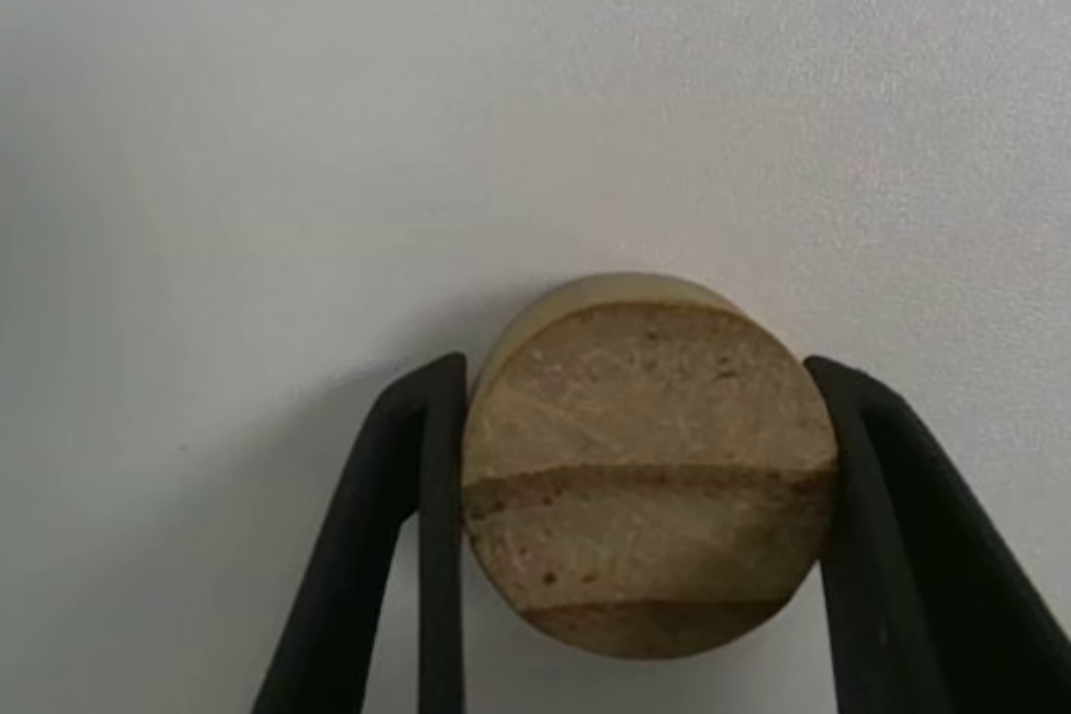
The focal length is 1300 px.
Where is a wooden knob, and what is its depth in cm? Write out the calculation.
Position in the image: (651, 427)
Opposite edges: (631, 655), (665, 279)
Apparent span = sqrt((665 - 631)^2 + (655 - 279)^2) = 378 px
Actual span: about 3.2 cm
Distance = focal length * actual span / apparent span = 1300 * 3.2 / 378 = 11.0 cm
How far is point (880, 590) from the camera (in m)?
0.090
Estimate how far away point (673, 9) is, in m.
0.121
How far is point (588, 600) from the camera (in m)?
0.108
